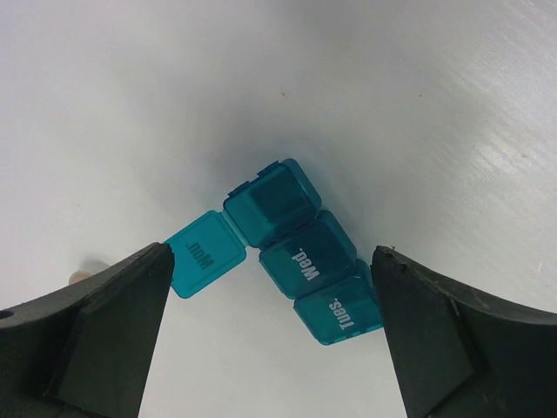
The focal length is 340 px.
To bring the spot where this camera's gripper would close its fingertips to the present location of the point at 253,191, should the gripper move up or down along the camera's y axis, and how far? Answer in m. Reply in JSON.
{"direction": "up", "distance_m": 0.027}

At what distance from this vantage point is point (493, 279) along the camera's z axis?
0.151 meters

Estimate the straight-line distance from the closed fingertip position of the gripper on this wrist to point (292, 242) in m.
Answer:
0.011

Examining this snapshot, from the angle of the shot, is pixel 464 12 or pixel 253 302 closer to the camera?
pixel 464 12

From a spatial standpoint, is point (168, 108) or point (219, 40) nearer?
point (219, 40)

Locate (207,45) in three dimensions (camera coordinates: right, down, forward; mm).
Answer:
(-33, -75, 154)

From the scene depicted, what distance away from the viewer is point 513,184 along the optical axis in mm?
135

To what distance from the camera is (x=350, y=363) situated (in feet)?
0.640

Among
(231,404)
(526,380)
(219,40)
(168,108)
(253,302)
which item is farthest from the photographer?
(231,404)

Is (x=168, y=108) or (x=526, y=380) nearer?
(x=526, y=380)

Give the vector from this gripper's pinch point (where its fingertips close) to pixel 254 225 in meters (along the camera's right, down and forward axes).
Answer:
(-0.008, -0.011, 0.008)

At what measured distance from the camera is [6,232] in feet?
0.838

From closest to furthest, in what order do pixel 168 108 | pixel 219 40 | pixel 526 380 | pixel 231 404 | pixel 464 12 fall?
pixel 526 380
pixel 464 12
pixel 219 40
pixel 168 108
pixel 231 404

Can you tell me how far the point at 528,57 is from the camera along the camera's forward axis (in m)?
0.119

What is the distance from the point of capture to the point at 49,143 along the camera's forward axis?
8.17 inches

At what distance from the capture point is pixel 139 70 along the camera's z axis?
0.170 meters

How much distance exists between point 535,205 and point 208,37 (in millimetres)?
155

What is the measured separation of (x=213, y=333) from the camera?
222 millimetres

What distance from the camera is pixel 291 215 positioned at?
0.150m

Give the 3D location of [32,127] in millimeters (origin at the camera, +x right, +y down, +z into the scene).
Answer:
(-151, -51, 207)

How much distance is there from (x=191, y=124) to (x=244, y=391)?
180 millimetres

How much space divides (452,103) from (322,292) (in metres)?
0.096

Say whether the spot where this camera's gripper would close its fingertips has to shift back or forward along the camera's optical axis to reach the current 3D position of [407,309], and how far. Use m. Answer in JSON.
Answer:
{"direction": "back", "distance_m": 0.038}

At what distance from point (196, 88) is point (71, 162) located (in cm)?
10.1

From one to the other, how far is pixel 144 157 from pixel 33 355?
0.459 ft

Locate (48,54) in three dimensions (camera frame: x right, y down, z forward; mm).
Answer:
(-126, -85, 184)

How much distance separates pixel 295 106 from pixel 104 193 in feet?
0.434
